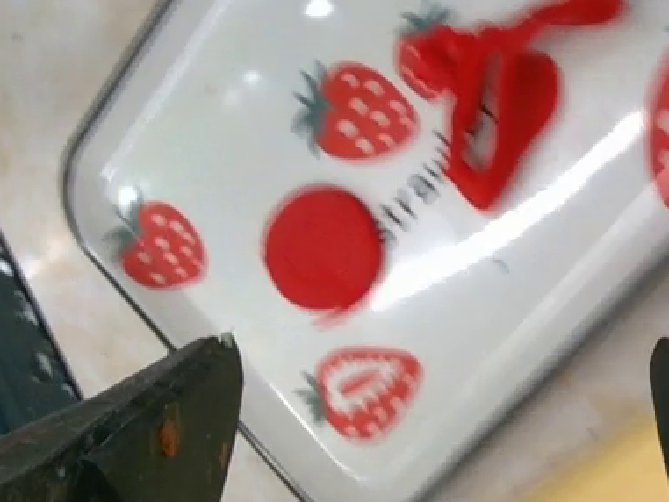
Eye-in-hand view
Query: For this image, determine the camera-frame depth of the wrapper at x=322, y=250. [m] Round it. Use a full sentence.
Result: From the lens, the wrapper at x=322, y=250 is about 0.38 m away.
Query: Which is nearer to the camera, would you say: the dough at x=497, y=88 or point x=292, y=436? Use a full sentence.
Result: In the depth comparison of the dough at x=497, y=88 and point x=292, y=436, the closer one is the dough at x=497, y=88.
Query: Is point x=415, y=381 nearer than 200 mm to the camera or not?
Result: no
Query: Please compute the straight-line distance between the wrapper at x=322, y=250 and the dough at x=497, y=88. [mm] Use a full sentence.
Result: The distance of the wrapper at x=322, y=250 from the dough at x=497, y=88 is about 118 mm.
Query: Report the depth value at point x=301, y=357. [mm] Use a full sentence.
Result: Measured from the camera, point x=301, y=357 is 395 mm away.
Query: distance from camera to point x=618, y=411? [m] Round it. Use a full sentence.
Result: The camera sees point x=618, y=411 at a depth of 0.32 m.
